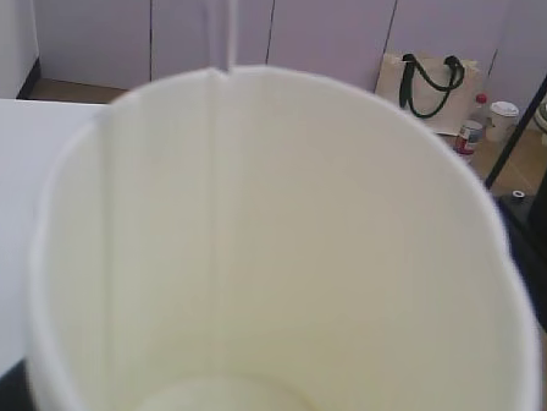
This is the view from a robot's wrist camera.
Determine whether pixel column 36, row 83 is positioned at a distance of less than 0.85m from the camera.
No.
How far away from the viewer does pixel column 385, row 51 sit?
~2.13m.
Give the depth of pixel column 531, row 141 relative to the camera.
~2.29m.
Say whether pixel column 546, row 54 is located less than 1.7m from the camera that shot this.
No.
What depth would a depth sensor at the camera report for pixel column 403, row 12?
~2.07m.
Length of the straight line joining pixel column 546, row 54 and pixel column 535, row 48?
~0.05m.
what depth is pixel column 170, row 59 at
~2.03m.
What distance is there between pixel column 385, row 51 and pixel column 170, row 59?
~0.75m.
